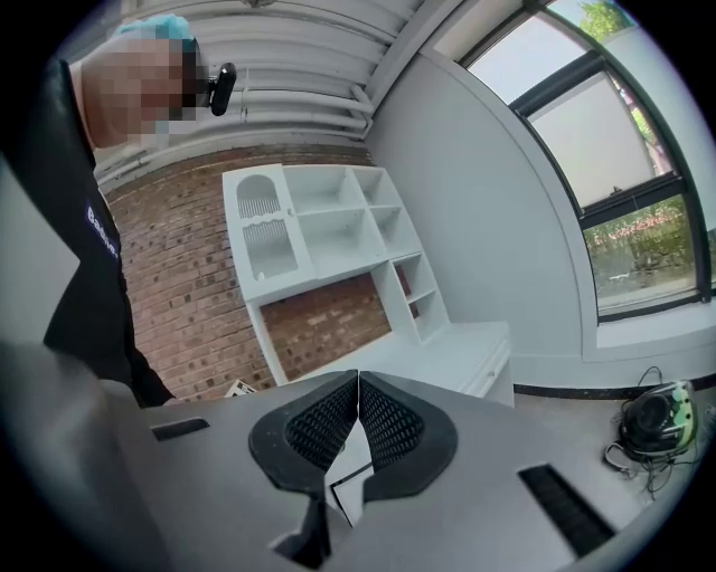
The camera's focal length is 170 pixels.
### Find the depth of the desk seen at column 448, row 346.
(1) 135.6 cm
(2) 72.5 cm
(2) 72.5 cm

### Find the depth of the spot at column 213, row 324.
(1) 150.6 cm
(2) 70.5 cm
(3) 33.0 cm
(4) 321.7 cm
(2) 70.5 cm

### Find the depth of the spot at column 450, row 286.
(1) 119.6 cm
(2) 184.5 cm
(1) 119.6 cm

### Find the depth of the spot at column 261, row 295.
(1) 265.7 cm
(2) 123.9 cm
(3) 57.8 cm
(3) 57.8 cm

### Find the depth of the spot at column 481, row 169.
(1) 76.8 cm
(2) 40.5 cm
(1) 76.8 cm

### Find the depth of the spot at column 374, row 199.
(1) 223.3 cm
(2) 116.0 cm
(2) 116.0 cm

